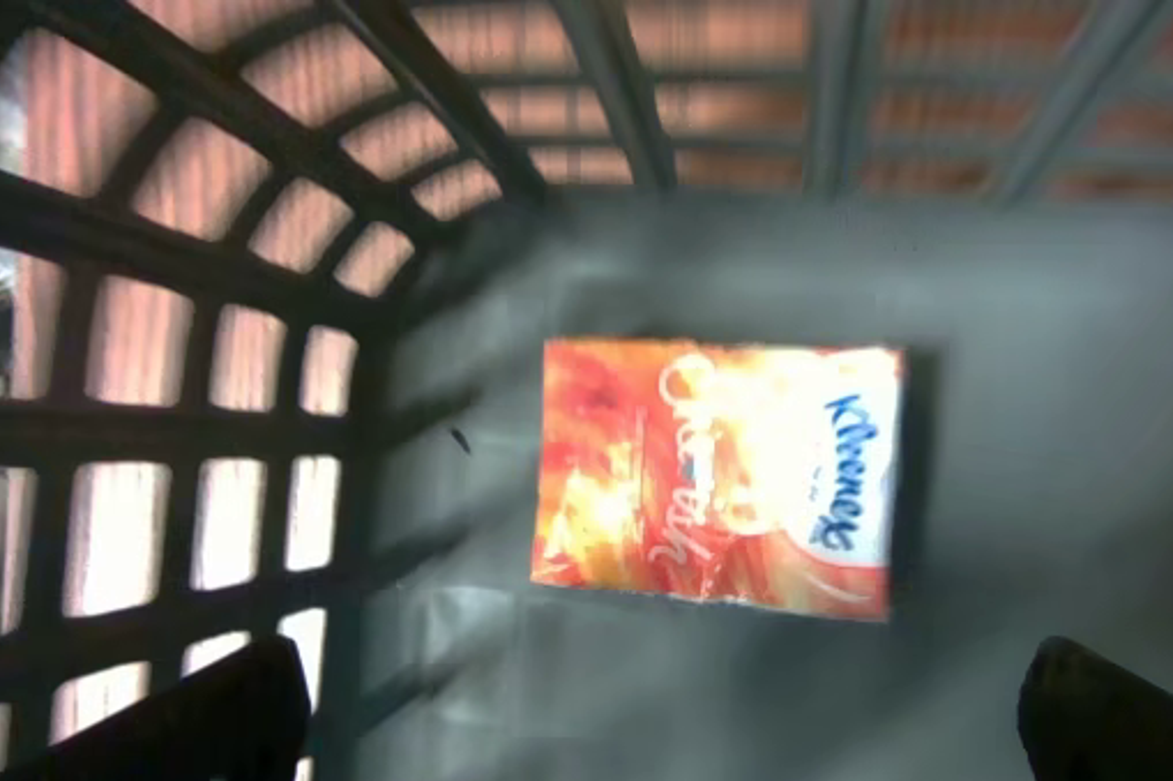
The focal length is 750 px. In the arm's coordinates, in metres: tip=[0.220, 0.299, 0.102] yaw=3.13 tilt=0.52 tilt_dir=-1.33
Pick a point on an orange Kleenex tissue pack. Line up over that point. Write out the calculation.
Orange Kleenex tissue pack: at (717, 482)
Going straight down, the gripper lands at: (695, 594)
Error right in the picture ≈ 0.005 m
Error up in the picture ≈ 0.022 m
Picture right, in the arm's axes = (cos(yaw), sin(yaw)) = (cos(3.13), sin(3.13)) = (-1.000, 0.012)
Picture up, in the arm's axes = (-sin(yaw), cos(yaw)) = (-0.012, -1.000)
Move = error right * picture right + error up * picture up = 0.005 * (-1.000, 0.012) + 0.022 * (-0.012, -1.000) = (-0.005, -0.022) m
Goal = tip + move = (0.220, 0.299) + (-0.005, -0.022) = (0.215, 0.277) m
Distance to move = sqrt((-0.005)^2 + (-0.022)^2) = 0.023 m
Lined up already (within 0.02 m)? 0.023 >= 0.02, so no
